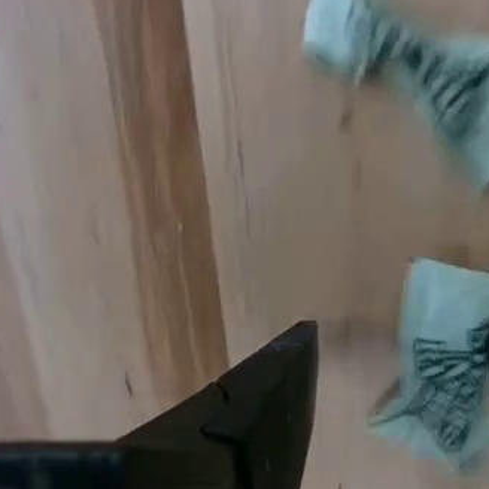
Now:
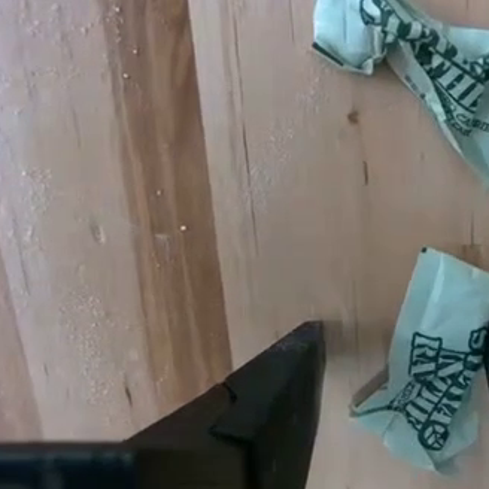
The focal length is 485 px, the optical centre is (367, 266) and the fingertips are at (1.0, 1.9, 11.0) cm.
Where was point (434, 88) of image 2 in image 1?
[424, 94]
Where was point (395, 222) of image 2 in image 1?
[391, 223]
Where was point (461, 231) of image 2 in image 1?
[454, 232]
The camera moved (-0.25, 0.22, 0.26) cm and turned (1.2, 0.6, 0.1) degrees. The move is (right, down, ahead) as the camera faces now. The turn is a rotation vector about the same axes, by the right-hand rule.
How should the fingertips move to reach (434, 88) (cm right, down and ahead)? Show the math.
Match in image 1: (424, 94)
Lens distortion: small
Corrected for the turn = (424, 94) rotated by (-1.2, -0.6, -0.1) degrees = (418, 105)
Disparity in y = 105 − 88 = 17 px
Pixels from centre = 105 − 266 = -161 px
Depth = (focal length × move down − pixels from centre × move ahead) ÷ disparity = (485 × 0.22 − (-161) × 0.26) ÷ 17 = (106.7 − (-41.86)) ÷ 17 = 148.56 ÷ 17 = 8.7 cm
Right of the camera = (x − centre x) × depth ÷ focal length = (434 − 367) × 8.7 ÷ 485 = 1.2 cm
Down from the camera = (y − centre y) × depth ÷ focal length = (88 − 266) × 8.7 ÷ 485 = -3.2 cm
From the fingertips = (right, down, depth) − fingertips = (1.2, -3.2, 8.7) − (1.0, 1.9, 11.0) = (0.2, -5.1, -2.3) cm
Between the fingers? no
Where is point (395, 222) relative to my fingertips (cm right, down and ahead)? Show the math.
Match in image 1: (391, 223)
Lens distortion: small
Corrected for the turn = (391, 223) rotated by (-1.2, -0.6, -0.1) degrees = (386, 233)
Disparity in y = 233 − 222 = 11 px
Pixels from centre = 233 − 266 = -33 px
Depth = (focal length × move down − pixels from centre × move ahead) ÷ disparity = (485 × 0.22 − (-33) × 0.26) ÷ 11 = (106.7 − (-8.58)) ÷ 11 = 115.28 ÷ 11 = 10.5 cm
Right of the camera = (x − centre x) × depth ÷ focal length = (395 − 367) × 10.5 ÷ 485 = 0.6 cm
Down from the camera = (y − centre y) × depth ÷ focal length = (222 − 266) × 10.5 ÷ 485 = -1.0 cm
From the fingertips = (right, down, depth) − fingertips = (0.6, -1.0, 10.5) − (1.0, 1.9, 11.0) = (-0.4, -2.9, -0.5) cm
Between the fingers? no
